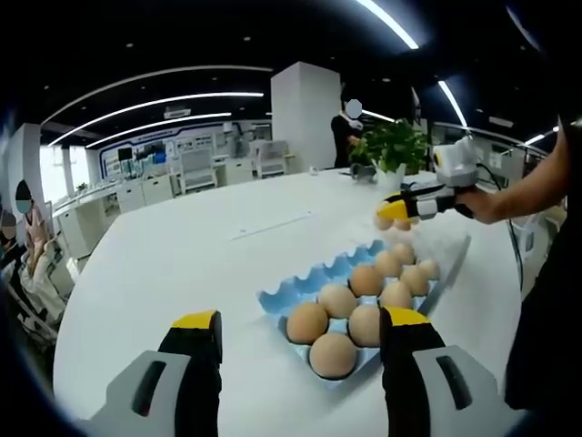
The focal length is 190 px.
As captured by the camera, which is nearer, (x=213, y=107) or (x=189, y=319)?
(x=189, y=319)

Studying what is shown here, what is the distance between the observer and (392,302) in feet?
0.575

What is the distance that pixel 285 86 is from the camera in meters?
3.036

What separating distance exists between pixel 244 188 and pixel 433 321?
2.778ft

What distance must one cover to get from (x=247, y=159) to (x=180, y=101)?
13.382 feet

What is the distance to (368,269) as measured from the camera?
223mm

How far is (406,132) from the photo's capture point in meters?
0.669

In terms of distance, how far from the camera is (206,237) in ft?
1.424

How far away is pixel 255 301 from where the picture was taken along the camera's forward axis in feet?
0.824

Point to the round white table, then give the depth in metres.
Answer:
[174,264], 0.325 metres

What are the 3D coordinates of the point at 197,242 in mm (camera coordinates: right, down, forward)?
(-232, 50, 408)

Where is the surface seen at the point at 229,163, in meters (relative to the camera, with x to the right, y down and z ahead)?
(-0.920, -0.787, 2.440)

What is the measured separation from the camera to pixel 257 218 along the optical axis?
52.6cm

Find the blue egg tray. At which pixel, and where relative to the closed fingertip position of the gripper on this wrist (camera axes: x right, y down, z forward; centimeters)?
[305,284], offset (1.3, 3.3, 12.3)

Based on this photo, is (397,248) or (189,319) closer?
(189,319)

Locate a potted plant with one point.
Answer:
(395, 145)

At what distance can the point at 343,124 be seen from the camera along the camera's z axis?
1.477m

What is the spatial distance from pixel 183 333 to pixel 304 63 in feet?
12.728

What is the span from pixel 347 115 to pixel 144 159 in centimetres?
501.2

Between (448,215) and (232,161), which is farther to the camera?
(232,161)
